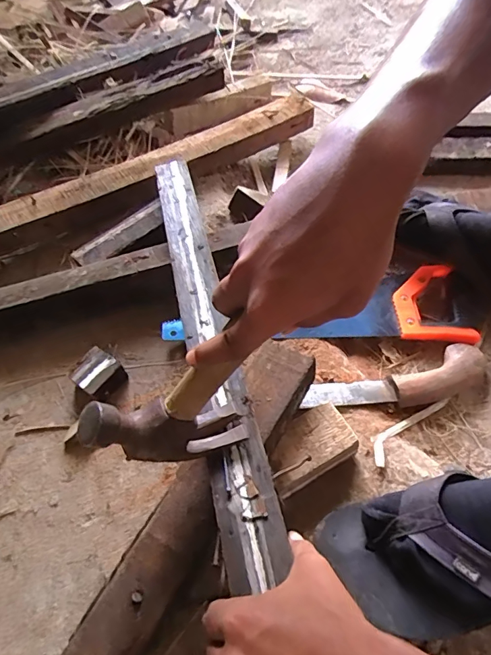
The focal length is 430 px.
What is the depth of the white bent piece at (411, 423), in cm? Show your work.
Edge pixels: (446, 399), (378, 468)
Physical size ≈ 11.0 cm
Apparent size = √((446 − 378)² + (468 − 399)²) = 97 px
Distance from the camera = focal length × physical size ÷ apparent size = 430 × 11.0 ÷ 97 = 48.8 cm
